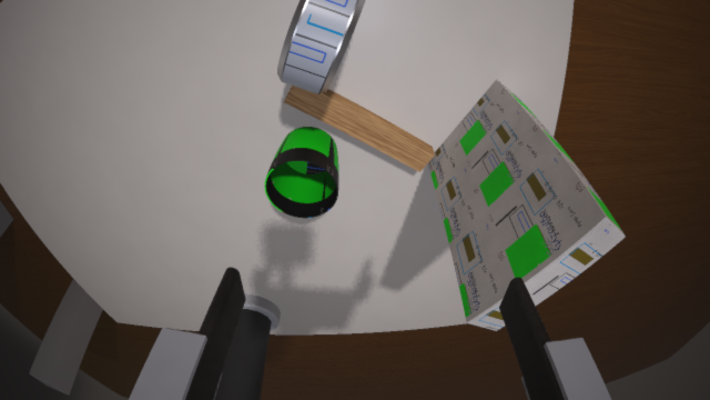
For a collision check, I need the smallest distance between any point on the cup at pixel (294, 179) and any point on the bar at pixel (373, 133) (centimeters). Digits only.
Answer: 1.3
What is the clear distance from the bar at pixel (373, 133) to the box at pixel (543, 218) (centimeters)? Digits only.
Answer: 0.6
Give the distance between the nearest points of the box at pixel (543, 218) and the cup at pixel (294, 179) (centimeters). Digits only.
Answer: 8.4
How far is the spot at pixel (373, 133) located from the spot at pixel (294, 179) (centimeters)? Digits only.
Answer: 9.0
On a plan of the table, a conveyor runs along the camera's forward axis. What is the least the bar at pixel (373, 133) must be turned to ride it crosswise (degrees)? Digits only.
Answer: 31
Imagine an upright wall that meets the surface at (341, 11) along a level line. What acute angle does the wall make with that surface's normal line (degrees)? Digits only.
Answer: 32
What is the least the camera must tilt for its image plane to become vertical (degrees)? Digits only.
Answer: 49
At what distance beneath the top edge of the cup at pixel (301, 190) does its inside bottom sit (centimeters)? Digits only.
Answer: 5.8
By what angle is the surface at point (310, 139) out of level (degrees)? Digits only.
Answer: 86
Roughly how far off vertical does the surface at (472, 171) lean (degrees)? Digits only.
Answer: 0
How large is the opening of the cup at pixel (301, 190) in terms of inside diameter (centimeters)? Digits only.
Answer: 5.9
